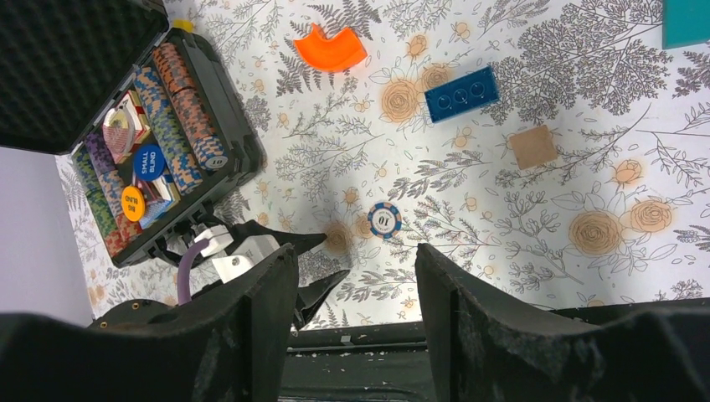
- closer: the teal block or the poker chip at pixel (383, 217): The teal block
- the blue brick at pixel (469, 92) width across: 1.2 inches
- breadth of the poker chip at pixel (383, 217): 1.5 inches
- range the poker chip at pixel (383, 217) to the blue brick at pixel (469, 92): 6.1 inches
